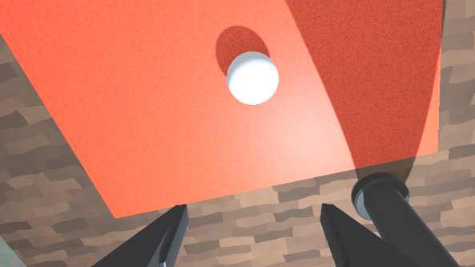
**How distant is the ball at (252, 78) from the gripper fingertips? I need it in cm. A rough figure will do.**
20 cm

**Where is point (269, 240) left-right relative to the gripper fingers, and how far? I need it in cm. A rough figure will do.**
3 cm to the right

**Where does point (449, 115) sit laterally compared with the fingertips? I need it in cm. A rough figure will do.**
29 cm to the right

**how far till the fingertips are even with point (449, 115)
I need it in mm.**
252 mm

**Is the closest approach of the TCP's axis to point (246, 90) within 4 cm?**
yep

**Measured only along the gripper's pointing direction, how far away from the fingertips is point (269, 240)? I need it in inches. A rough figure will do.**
10 in

